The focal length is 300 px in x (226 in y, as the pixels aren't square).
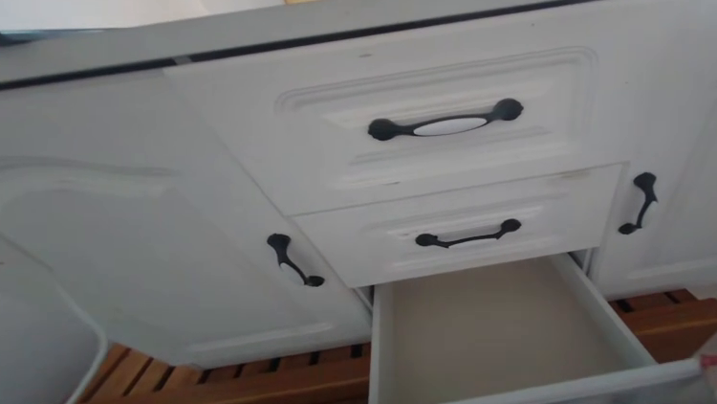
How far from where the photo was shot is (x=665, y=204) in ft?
1.07

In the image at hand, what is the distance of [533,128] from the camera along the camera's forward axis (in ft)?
0.80

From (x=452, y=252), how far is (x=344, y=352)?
0.47 m

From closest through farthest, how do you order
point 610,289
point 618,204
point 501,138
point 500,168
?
point 501,138 → point 500,168 → point 618,204 → point 610,289

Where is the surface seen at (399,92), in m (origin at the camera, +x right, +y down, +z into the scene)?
(0.033, -0.118, 0.235)

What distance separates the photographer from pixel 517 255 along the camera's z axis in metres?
0.41

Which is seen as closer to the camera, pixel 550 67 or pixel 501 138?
pixel 550 67

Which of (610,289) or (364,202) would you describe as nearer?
(364,202)

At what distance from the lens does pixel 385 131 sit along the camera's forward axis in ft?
0.84

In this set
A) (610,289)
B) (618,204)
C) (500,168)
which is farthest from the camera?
(610,289)

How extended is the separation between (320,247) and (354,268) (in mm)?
75

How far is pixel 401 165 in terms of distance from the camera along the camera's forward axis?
28.6 centimetres

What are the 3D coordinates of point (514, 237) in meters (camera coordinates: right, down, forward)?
(0.213, 0.067, 0.377)

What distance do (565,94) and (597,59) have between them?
4.2 centimetres

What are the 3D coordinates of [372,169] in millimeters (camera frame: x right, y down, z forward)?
(15, -43, 298)

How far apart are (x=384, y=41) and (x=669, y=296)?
0.84 metres

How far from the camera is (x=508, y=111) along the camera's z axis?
0.745 ft

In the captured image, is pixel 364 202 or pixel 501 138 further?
pixel 364 202

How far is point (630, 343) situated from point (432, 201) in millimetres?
381

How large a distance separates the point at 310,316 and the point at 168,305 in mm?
206

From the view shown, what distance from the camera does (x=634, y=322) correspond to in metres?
0.48

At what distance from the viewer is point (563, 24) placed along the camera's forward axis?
0.18m

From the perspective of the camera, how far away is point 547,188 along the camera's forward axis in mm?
309
